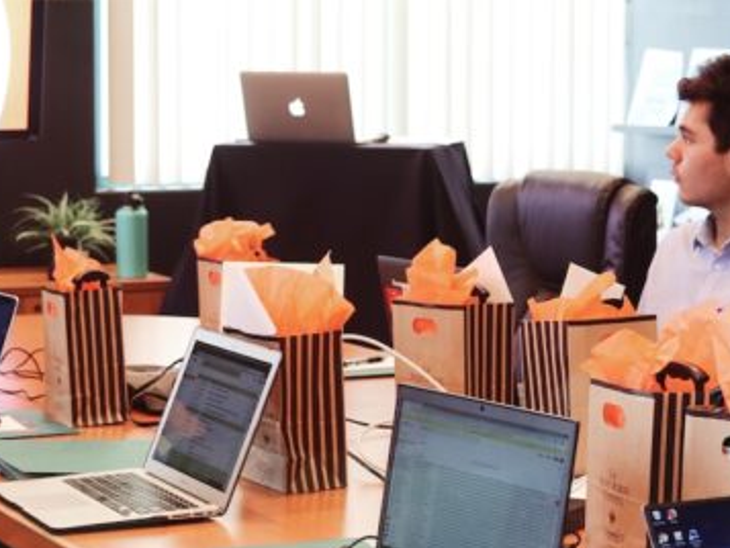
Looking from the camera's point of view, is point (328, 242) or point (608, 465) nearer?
point (608, 465)

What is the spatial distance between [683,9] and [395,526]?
4.35 m

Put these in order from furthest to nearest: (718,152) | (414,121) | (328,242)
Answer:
(414,121) > (328,242) > (718,152)

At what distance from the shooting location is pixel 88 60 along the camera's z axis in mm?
6255

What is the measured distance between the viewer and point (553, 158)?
6915 millimetres

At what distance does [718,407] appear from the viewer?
7.29 ft

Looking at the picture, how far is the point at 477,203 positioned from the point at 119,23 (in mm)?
1318

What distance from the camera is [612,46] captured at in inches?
266

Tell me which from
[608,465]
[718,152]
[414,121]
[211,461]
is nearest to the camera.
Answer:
[608,465]

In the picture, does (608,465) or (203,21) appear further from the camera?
(203,21)

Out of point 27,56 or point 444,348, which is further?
point 27,56

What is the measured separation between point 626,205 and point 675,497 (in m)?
2.14

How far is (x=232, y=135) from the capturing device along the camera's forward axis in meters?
6.50

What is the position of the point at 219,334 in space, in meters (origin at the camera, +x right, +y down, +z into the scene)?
(-0.22, 0.09, 2.88)

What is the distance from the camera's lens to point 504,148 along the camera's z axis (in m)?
6.98

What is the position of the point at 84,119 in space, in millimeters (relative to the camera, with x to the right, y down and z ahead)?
(-906, -500, 6254)

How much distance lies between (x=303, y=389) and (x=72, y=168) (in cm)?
360

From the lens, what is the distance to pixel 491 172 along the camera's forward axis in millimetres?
7003

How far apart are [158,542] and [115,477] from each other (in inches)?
14.6

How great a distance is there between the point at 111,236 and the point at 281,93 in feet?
2.51

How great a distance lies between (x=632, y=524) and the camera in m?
2.25

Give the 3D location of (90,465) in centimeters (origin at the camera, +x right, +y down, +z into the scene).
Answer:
(-42, 29, 297)

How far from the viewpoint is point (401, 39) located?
22.5 ft
